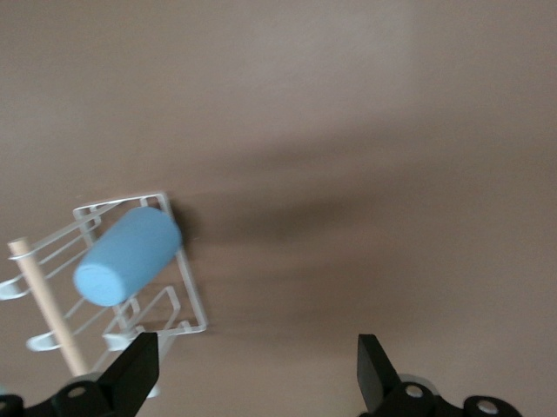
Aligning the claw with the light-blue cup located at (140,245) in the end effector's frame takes six inches to the left and zero inches up.
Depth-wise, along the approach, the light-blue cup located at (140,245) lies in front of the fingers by eight inches.
